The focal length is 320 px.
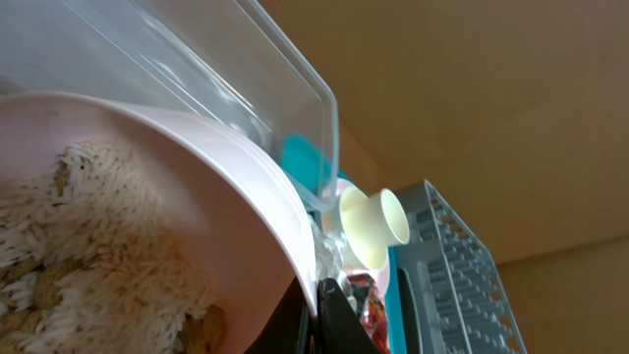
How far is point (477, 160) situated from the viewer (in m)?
0.748

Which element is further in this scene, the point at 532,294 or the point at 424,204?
the point at 532,294

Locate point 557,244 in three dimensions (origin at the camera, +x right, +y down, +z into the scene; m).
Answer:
(0.781, 0.214, 1.019)

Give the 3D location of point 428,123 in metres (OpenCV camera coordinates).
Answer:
(0.238, -0.114, 0.671)

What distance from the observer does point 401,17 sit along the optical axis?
1.671ft

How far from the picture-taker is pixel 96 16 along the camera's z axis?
0.286m

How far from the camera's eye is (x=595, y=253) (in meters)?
1.004

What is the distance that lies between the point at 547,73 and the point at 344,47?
373 millimetres

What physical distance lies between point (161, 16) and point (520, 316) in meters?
1.256

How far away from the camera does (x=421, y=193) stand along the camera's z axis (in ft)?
2.011

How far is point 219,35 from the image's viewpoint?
351 mm

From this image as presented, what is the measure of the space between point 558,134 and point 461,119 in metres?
0.223

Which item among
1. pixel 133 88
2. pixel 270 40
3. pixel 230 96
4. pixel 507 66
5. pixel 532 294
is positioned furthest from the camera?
pixel 532 294

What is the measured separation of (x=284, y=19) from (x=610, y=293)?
1178 mm

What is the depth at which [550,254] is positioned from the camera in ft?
3.529

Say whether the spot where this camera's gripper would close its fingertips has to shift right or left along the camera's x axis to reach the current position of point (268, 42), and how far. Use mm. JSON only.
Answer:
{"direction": "left", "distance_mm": 51}

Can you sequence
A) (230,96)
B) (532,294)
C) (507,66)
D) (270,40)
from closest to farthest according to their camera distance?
(270,40)
(230,96)
(507,66)
(532,294)

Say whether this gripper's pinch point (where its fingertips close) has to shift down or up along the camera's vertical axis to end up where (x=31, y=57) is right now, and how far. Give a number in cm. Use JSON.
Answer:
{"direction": "up", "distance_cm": 12.0}

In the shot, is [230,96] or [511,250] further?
[511,250]

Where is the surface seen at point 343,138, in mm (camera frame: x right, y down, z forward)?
(56, -80, 642)

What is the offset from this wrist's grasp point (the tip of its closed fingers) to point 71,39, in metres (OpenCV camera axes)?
(-0.198, -0.146, 0.163)

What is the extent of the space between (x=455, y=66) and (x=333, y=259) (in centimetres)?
43.3

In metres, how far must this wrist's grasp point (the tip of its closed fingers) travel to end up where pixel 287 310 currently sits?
0.026

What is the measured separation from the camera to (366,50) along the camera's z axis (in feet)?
1.819

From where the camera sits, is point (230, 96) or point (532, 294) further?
point (532, 294)

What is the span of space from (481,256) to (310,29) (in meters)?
0.773

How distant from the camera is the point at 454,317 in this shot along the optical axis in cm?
47.9
